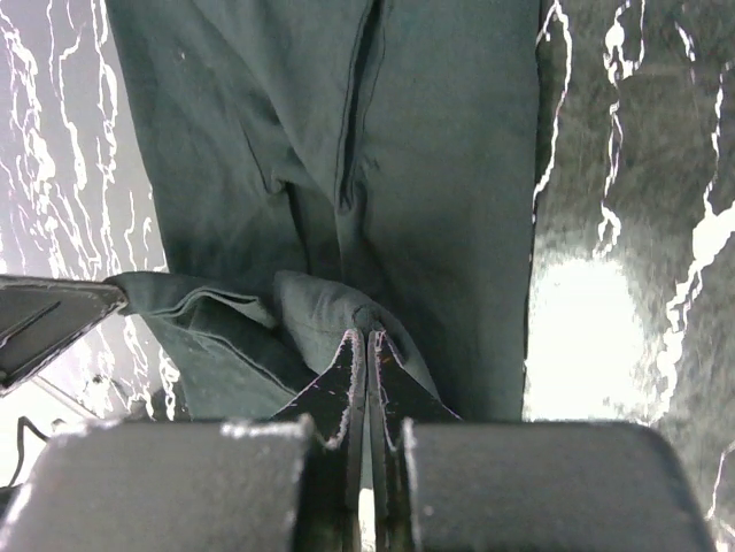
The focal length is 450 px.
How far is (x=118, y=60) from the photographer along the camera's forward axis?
303 mm

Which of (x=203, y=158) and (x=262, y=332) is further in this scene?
(x=203, y=158)

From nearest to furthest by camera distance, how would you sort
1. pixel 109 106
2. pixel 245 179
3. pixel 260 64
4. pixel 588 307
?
pixel 588 307 → pixel 260 64 → pixel 245 179 → pixel 109 106

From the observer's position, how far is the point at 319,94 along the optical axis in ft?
0.728

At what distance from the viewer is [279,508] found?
1.24 inches

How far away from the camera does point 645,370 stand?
20.4 cm

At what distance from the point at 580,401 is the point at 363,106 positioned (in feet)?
0.598

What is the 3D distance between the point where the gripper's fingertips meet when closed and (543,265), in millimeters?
106

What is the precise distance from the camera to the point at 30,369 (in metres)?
0.246

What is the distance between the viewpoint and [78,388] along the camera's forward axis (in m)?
0.511

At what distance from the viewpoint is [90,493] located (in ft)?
0.102

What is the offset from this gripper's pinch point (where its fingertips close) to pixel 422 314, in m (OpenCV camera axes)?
(0.029, -0.001, 0.095)

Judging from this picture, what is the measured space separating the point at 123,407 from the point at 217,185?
0.316m

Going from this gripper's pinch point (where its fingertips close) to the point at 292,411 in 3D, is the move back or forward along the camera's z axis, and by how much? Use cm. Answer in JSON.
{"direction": "back", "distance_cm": 6.5}

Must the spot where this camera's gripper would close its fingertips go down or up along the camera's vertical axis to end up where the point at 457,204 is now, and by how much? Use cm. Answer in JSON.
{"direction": "up", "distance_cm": 5.6}

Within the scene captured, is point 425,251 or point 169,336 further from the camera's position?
point 169,336

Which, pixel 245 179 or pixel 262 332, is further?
pixel 245 179

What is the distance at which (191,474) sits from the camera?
0.032 m

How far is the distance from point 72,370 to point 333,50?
482mm

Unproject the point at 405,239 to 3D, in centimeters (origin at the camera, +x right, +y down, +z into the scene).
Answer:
(1.8, -2.1, 23.5)

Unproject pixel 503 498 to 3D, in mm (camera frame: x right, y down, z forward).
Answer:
(9, 15, 31)

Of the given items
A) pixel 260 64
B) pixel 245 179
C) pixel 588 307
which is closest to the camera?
pixel 588 307

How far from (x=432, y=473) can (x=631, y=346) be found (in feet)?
0.678

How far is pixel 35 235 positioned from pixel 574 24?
49.9cm

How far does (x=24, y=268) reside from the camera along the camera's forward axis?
479 mm

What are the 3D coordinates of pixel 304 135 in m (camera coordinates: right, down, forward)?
(-0.035, -0.075, 0.231)

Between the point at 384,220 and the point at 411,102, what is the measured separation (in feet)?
0.194
